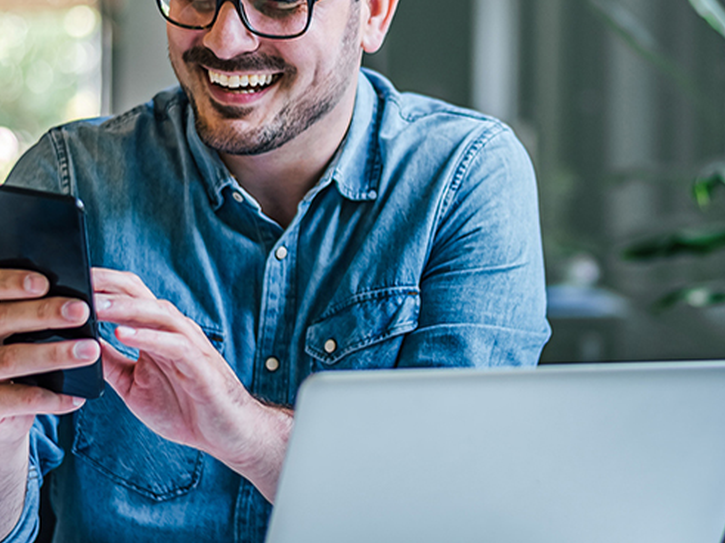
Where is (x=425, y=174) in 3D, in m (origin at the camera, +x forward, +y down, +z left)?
(1.63, -0.11, -0.07)

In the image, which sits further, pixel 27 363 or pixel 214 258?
pixel 214 258

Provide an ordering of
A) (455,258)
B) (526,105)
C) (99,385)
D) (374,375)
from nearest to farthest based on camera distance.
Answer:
1. (374,375)
2. (99,385)
3. (455,258)
4. (526,105)

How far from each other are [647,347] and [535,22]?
0.77 meters

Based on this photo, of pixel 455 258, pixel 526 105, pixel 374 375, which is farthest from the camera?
pixel 526 105

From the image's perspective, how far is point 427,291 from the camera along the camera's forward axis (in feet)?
5.17

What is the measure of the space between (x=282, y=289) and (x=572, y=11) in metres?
1.65

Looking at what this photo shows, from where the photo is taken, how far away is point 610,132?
3.06 metres

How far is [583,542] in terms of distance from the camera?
3.20 feet

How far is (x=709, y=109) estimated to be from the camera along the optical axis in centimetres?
306

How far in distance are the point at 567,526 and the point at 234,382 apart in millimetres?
404

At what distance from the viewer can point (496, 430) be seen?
36.0 inches

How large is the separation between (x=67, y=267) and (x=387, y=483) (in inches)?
12.4

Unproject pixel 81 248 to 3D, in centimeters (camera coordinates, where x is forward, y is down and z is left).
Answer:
(104, -2, 21)

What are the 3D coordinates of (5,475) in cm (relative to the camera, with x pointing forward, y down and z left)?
(133, 19, 33)

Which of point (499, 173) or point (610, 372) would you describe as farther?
point (499, 173)

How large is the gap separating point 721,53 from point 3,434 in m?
2.20

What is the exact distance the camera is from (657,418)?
0.94 m

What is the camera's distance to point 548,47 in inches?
120

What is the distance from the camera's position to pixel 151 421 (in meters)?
1.30

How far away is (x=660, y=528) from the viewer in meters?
0.99

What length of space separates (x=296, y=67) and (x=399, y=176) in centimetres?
18
